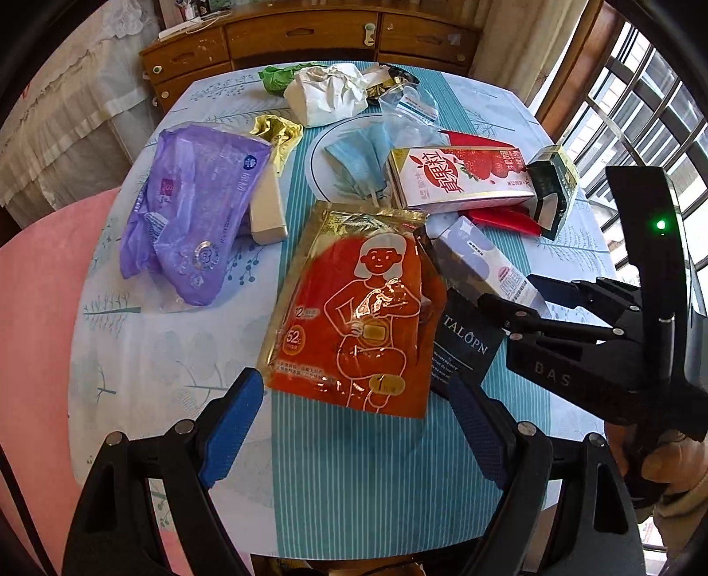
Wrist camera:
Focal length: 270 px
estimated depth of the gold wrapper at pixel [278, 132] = 9 in
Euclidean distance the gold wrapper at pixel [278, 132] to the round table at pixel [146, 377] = 10 in
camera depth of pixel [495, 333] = 8 in
